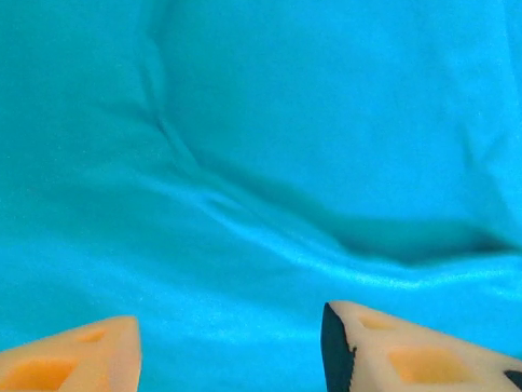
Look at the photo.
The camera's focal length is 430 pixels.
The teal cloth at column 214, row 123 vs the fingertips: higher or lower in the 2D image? Higher.
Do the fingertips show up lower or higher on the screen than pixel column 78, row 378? Higher.
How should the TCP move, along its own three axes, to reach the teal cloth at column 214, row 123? Left by 0.005 m / up by 0.028 m / forward by 0.052 m.
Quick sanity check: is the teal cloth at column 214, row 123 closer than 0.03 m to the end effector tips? Nope.
